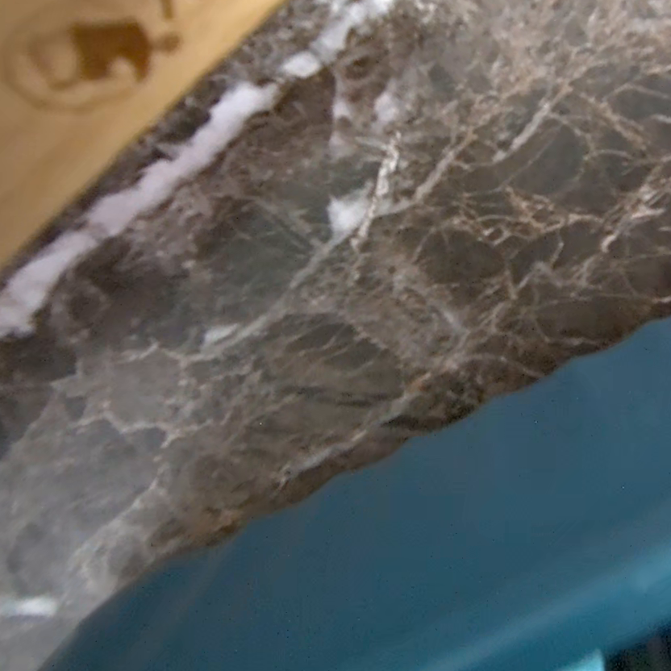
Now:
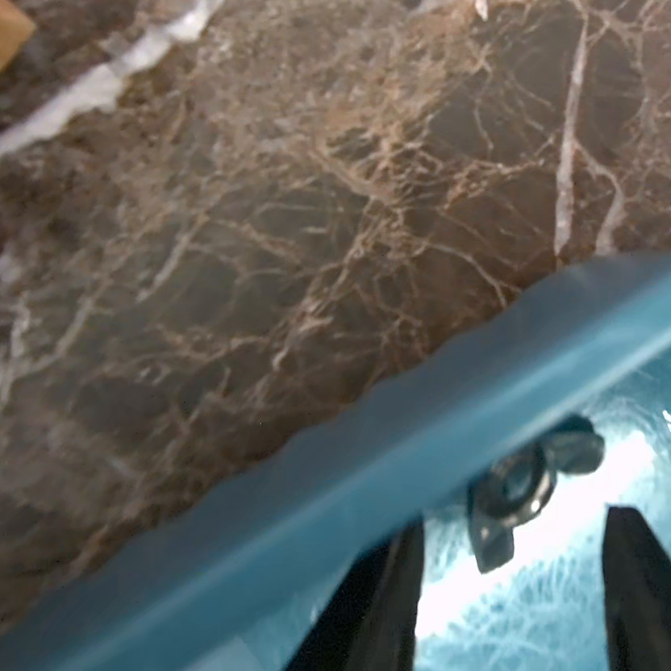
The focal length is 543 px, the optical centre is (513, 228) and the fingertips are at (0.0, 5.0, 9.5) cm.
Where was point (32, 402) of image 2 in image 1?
[386, 241]
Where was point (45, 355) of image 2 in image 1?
[404, 198]
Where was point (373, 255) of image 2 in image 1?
out of view
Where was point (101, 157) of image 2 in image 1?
[486, 11]
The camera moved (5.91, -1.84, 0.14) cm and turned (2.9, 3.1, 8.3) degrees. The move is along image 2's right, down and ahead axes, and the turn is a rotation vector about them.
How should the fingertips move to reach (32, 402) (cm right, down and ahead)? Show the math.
In image 1: (386, 241)
Lens distortion: small
Without the rotation = (386, 241) rotated by (-2.9, -3.1, -8.3) degrees = (359, 290)
Shift in x = 359 − 32 = 327 px
Pixels from centre = 359 − 513 = -154 px
Depth = (focal length × move right − pixels from centre × move ahead) / shift = (543 × 5.91 − (-154) × 0.14) / 327 = (3209.13 − (-21.56)) / 327 = 3230.69 / 327 = 9.9 cm
Right of the camera ≈ -8.8 cm
Down from the camera ≈ 3.0 cm
From the fingertips = (right, down, depth) − fingertips = (-8.8, 3.0, 9.9) − (0.0, 5.0, 9.5) = (-8.8, -2.0, 0.4) cm
Between the fingers? no
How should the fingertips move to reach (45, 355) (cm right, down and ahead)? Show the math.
In image 1: (404, 198)
Lens distortion: small
Without the rotation = (404, 198) rotated by (-2.9, -3.1, -8.3) degrees = (372, 244)
Shift in x = 372 − 45 = 327 px
Pixels from centre = 372 − 513 = -141 px
Depth = (focal length × move right − pixels from centre × move ahead) / shift = (543 × 5.91 − (-141) × 0.14) / 327 = (3209.13 − (-19.74)) / 327 = 3228.87 / 327 = 9.9 cm
Right of the camera = (x − centre x) × depth / focal length = (45 − 513) × 9.9 / 543 = -8.5 cm
Down from the camera = (y − centre y) × depth / focal length = (355 − 228) × 9.9 / 543 = 2.3 cm
From the fingertips = (right, down, depth) − fingertips = (-8.5, 2.3, 9.9) − (0.0, 5.0, 9.5) = (-8.5, -2.7, 0.4) cm
Between the fingers? no
